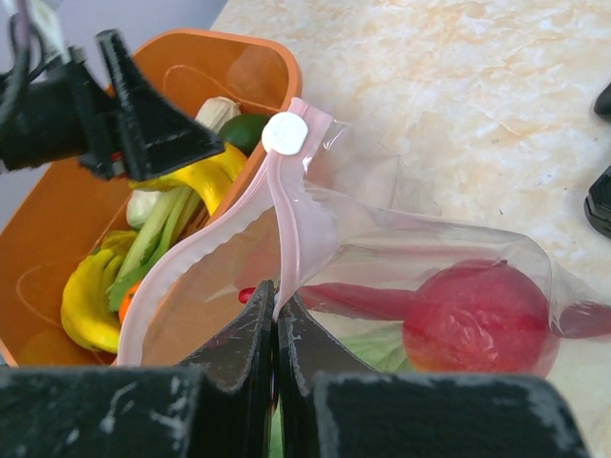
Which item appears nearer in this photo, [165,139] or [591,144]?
[165,139]

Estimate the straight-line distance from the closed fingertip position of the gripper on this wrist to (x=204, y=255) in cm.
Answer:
4.8

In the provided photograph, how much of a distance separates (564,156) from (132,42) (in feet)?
2.232

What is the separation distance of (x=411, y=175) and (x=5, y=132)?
37.6cm

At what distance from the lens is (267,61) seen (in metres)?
0.414

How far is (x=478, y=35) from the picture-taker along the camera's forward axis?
1.678ft

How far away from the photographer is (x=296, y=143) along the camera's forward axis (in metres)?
0.150

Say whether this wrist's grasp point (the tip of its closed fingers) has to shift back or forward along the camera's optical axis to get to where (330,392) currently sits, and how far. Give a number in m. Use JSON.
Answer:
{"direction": "back", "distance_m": 0.115}

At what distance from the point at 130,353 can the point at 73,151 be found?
17.5 cm

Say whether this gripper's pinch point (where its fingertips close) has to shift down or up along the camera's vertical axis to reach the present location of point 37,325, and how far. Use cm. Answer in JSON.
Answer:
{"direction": "down", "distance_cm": 8.6}

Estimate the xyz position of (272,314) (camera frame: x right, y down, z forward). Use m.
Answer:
(-0.009, 0.023, 0.111)

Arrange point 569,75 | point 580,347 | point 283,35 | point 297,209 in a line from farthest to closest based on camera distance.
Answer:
1. point 283,35
2. point 569,75
3. point 580,347
4. point 297,209

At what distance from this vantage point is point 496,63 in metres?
0.484

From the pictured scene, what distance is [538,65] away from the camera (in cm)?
46.2

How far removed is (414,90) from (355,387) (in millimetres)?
532

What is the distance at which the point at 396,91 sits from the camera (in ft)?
1.725

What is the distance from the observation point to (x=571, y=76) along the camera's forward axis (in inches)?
17.37

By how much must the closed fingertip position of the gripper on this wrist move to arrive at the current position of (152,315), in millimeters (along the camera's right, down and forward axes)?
(-62, 19, 43)

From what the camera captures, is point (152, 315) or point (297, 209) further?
point (152, 315)

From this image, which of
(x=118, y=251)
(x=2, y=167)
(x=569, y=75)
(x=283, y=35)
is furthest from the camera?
(x=283, y=35)

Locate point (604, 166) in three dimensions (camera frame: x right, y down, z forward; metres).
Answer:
(0.277, -0.058, 0.391)

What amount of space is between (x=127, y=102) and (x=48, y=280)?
1.080 ft

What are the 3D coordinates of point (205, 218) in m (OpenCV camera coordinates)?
(-0.130, -0.013, 0.532)

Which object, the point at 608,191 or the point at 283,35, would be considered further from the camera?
the point at 283,35

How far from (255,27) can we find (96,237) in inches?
17.31

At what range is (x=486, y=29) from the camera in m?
0.511

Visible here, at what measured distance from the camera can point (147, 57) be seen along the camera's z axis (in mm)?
498
